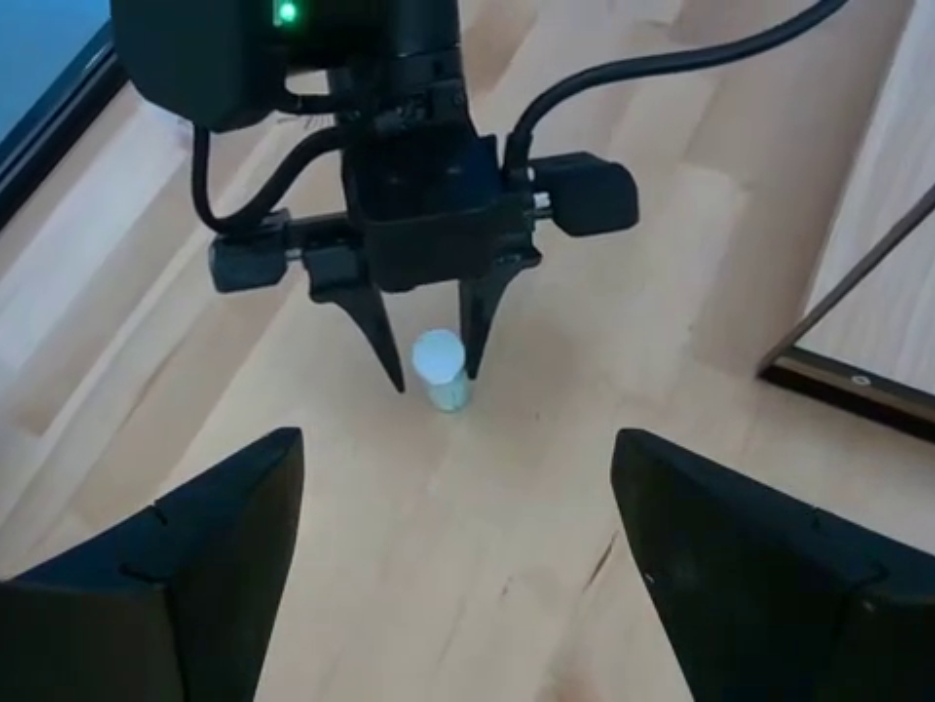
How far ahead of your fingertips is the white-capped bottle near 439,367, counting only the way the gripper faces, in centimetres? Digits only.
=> 19.8
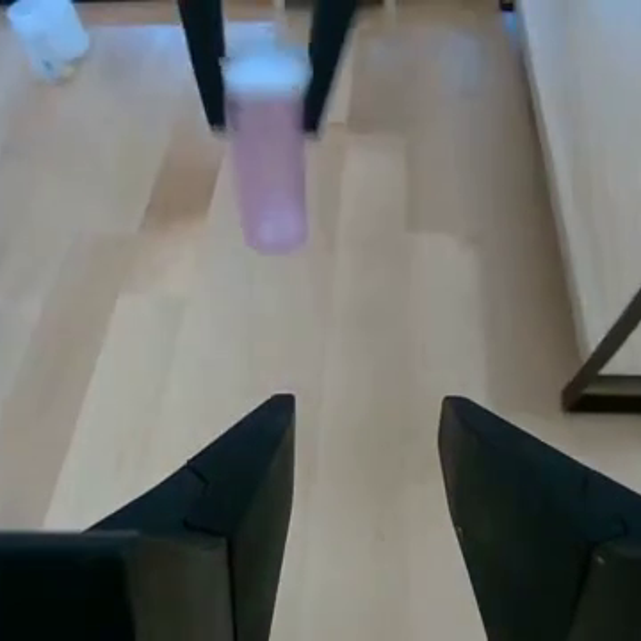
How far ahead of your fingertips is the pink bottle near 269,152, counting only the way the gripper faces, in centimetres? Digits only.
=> 7.6
